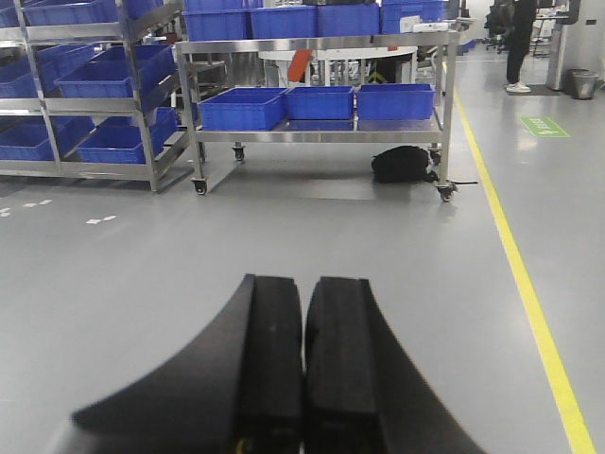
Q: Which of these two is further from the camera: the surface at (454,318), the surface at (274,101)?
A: surface at (274,101)
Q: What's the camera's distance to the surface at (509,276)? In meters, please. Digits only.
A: 1.80
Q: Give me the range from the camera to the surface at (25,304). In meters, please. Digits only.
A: 1.79
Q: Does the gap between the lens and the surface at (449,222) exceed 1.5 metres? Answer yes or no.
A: yes
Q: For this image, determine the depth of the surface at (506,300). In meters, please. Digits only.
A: 1.66
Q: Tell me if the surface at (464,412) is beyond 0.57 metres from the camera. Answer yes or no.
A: yes
